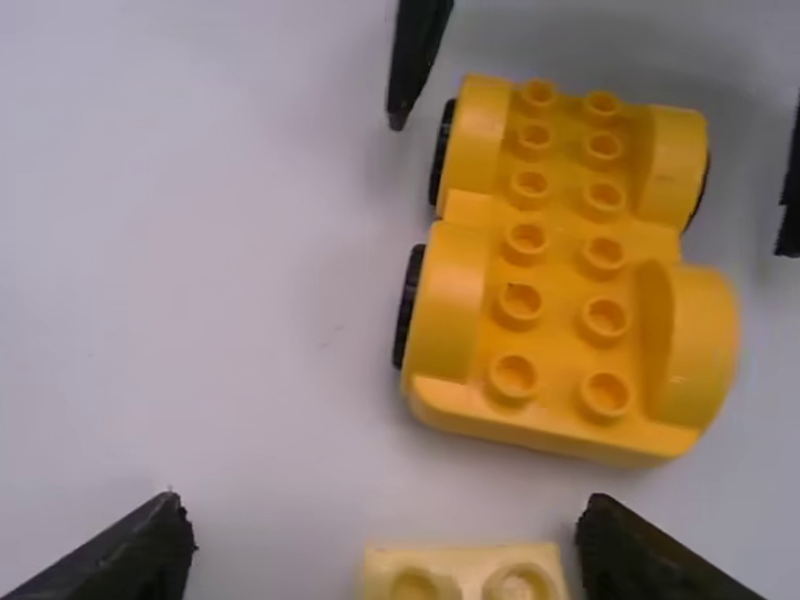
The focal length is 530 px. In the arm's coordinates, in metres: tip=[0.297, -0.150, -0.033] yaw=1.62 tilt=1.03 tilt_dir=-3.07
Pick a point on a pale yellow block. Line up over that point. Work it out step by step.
Pale yellow block: pixel (472, 599)
Where the gripper would land: (380, 534)
Gap right in the picture: about 0.014 m
Gap up in the picture: about -0.014 m
Picture right, in the arm's axes = (cos(yaw), sin(yaw)) = (cos(1.62), sin(1.62)) = (-0.049, 0.999)
Picture up, in the arm's axes = (-sin(yaw), cos(yaw)) = (-0.999, -0.049)
Move = gap right * picture right + gap up * picture up = 0.014 * (-0.049, 0.999) + (-0.014) * (-0.999, -0.049) = (0.013, 0.015) m
Goal = tip + move = (0.297, -0.150) + (0.013, 0.015) = (0.310, -0.135) m
Distance to move = sqrt(0.013^2 + 0.015^2) = 0.01985 m
Lined up to begin with (within 0.02 m)? 0.01985 < 0.02, so yes
